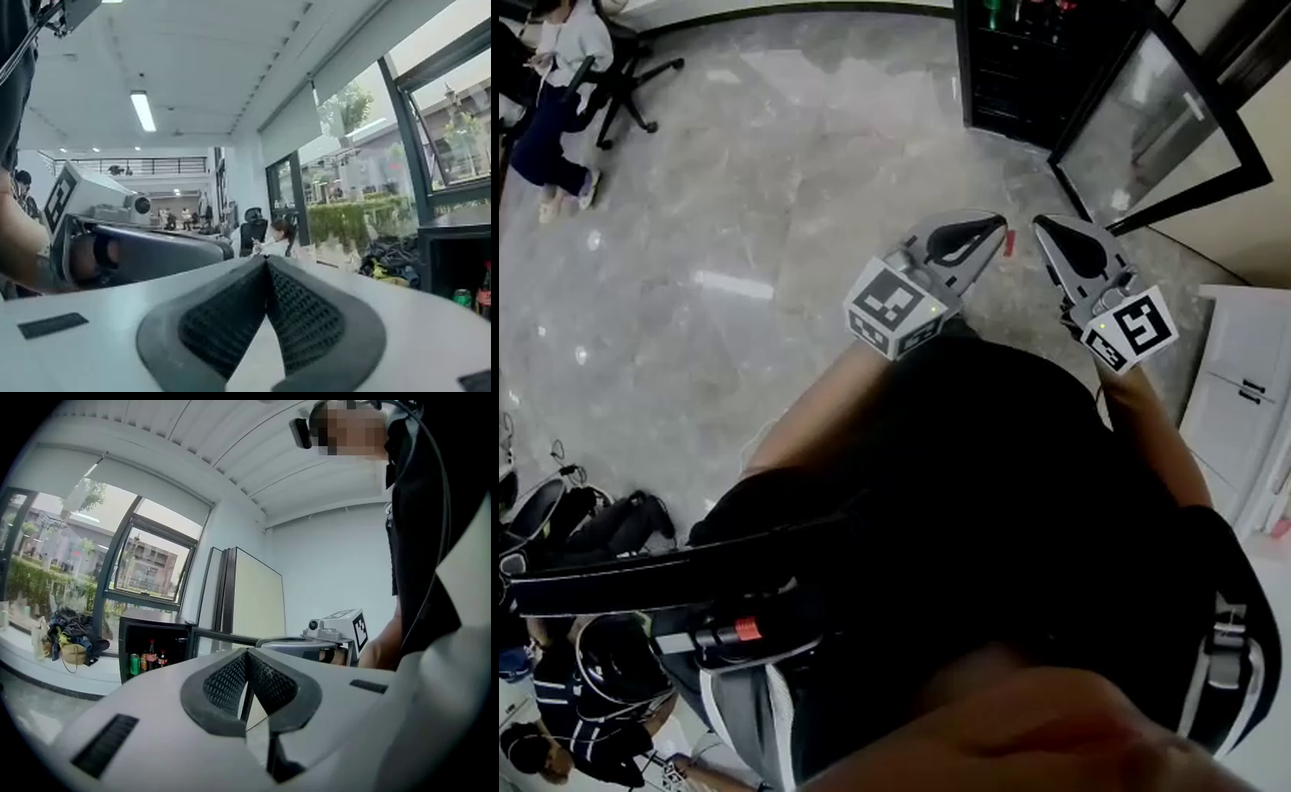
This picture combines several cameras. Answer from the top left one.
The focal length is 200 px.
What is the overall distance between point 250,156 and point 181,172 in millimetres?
1766

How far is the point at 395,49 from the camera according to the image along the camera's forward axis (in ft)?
3.32

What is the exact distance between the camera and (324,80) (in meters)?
1.74

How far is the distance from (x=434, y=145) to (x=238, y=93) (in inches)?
99.85

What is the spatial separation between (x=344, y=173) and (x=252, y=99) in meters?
1.87

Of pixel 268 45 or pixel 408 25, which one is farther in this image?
pixel 268 45

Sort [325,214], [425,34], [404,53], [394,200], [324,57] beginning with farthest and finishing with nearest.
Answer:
[325,214], [324,57], [394,200], [404,53], [425,34]

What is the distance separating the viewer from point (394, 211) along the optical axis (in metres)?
1.38

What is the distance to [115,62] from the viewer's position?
5.535 feet

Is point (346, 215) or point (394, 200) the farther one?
point (346, 215)

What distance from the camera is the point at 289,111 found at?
2432 mm

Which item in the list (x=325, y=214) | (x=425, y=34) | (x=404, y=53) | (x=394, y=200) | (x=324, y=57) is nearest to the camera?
(x=425, y=34)

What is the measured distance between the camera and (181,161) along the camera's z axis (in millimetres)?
4400

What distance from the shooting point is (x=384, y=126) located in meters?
1.32

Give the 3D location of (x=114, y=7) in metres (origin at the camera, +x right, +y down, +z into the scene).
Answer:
(-1.158, -1.491, 1.121)

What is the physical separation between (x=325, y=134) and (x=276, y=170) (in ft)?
4.16

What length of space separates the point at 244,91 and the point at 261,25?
1198 millimetres

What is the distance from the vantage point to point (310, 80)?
194.5cm

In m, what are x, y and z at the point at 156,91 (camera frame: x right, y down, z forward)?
(-1.257, -1.385, 2.471)

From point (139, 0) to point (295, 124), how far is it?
2068 millimetres

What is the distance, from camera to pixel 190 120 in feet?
11.39

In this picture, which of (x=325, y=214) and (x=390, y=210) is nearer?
(x=390, y=210)

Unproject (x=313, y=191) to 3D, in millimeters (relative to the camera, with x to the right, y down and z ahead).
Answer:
(806, -43, 2377)
